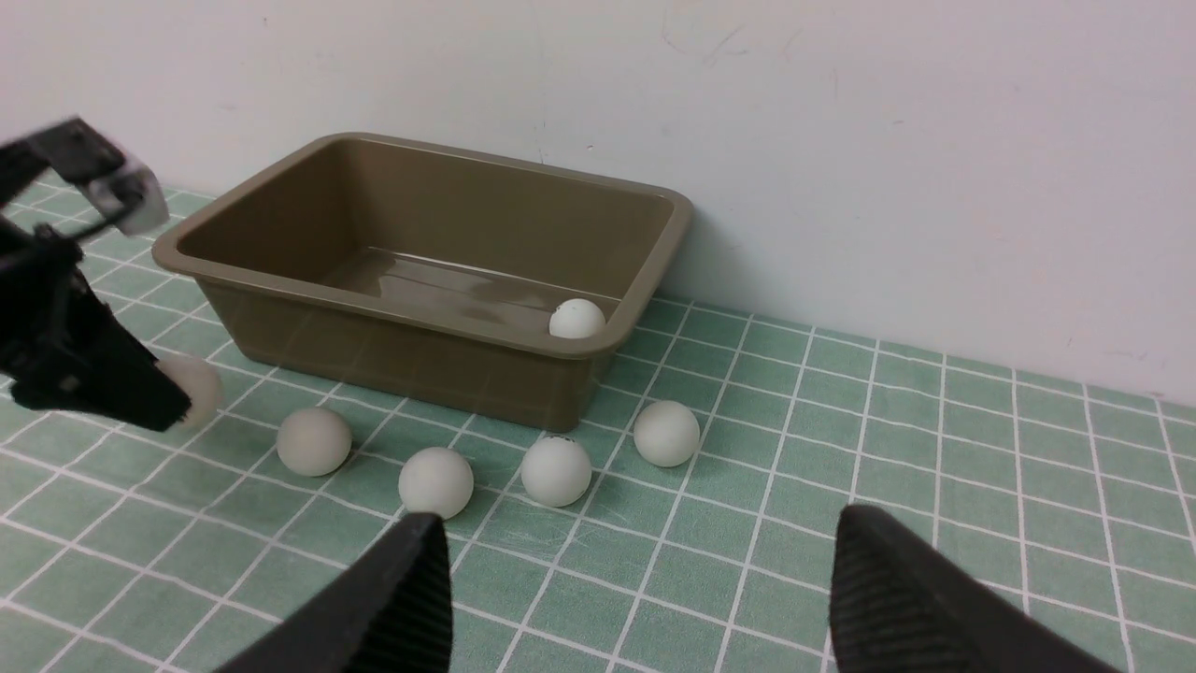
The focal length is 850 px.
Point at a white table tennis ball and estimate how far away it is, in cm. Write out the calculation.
Pixel: (437, 475)
Edges: (399, 473), (472, 489)
Size in the image = sqrt((472 - 399)**2 + (489 - 473)**2) = 75 px
Actual size ~ 4.0 cm
Distance = focal length * actual size / size in the image = 850 * 4.0 / 75 = 45.3 cm
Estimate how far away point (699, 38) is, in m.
0.57
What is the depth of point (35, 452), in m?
0.50
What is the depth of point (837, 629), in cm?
11.6
